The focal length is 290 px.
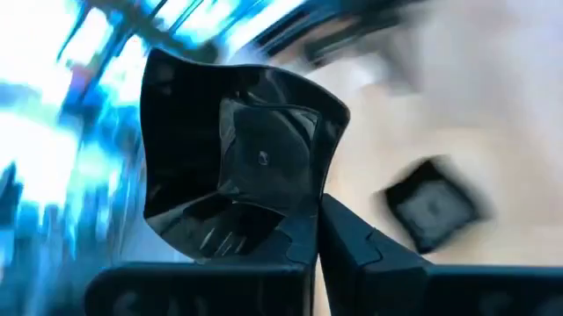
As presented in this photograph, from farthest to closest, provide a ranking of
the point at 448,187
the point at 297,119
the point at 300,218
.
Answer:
the point at 448,187 → the point at 297,119 → the point at 300,218

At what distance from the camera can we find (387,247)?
65mm

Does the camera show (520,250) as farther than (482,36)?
No

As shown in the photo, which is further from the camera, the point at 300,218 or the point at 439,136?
the point at 439,136

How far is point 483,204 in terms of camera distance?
11.73 inches

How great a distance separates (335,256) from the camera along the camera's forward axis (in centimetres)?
6.9

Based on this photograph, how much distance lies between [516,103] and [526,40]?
8.0 cm

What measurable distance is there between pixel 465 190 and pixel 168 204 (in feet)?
1.020

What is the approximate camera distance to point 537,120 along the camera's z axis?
294mm

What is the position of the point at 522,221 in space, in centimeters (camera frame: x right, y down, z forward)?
(23.1, 5.9, 27.2)

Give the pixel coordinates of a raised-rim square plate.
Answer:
(237,167)

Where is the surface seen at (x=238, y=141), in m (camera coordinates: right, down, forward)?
(-0.021, -0.009, 0.131)

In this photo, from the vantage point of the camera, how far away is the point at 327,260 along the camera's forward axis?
0.253 feet

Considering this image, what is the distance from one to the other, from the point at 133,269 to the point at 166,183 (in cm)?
10.9

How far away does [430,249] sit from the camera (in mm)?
316

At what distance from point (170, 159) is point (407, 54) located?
40.4 centimetres

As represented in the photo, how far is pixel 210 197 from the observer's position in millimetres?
139

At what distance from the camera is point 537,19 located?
32.7 cm
